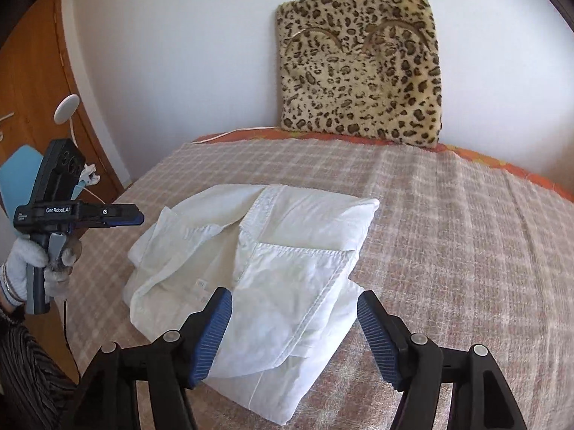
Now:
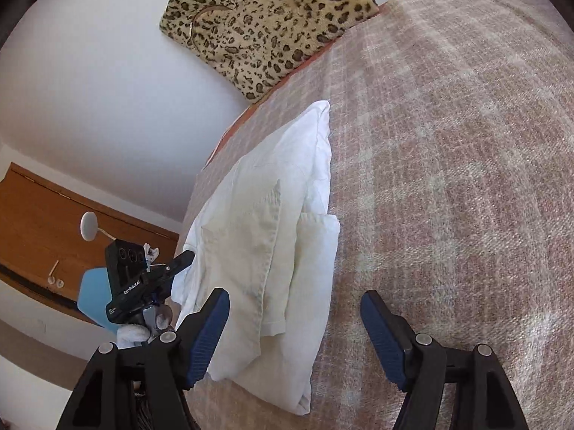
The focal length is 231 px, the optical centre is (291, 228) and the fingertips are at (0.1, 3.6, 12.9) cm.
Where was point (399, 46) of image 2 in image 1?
[438, 195]
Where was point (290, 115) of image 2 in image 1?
[325, 175]
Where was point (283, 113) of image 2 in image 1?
[318, 168]
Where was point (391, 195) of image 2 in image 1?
[394, 295]
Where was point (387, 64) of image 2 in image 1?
[424, 203]
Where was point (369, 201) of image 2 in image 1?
[378, 291]
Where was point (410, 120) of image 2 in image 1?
[423, 256]
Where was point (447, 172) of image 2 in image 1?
[432, 300]
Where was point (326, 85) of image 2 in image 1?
[371, 180]
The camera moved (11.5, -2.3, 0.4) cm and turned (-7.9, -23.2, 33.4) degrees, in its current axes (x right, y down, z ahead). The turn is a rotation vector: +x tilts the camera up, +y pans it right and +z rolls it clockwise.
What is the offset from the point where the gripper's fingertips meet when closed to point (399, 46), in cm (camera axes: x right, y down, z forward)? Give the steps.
Same point in image 1: (438, 195)
Lens distortion: significant, but it mostly cancels in the depth
Without the rotation = (438, 195) rotated by (7.9, 23.2, -33.4) degrees = (552, -14)
Parallax in x = 552 - 399 = 153 px
Pixels from centre = 552 - 291 = 261 px
Depth = (focal length × move right - pixels from centre × move ahead) / parallax = (231 × 11.5 - 261 × 0.4) / 153 = (2656.5 - 104.4) / 153 = 2552.1 / 153 = 16.7 cm
Right of the camera ≈ 11.5 cm
Down from the camera ≈ -19.4 cm
From the fingertips = (right, down, depth) - fingertips = (11.5, -19.4, 16.7) - (0.1, 3.6, 12.9) = (11.4, -23.0, 3.8) cm
Between the fingers? no
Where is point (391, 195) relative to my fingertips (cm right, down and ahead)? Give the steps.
Same point in image 1: (394, 295)
Lens distortion: too large to triangulate
Depth ≈ 14.0 cm
Right of the camera ≈ 6.6 cm
Down from the camera ≈ -2.2 cm
From the fingertips = (right, down, depth) - fingertips = (6.6, -2.2, 14.0) - (0.1, 3.6, 12.9) = (6.5, -5.8, 1.1) cm
Between the fingers? no
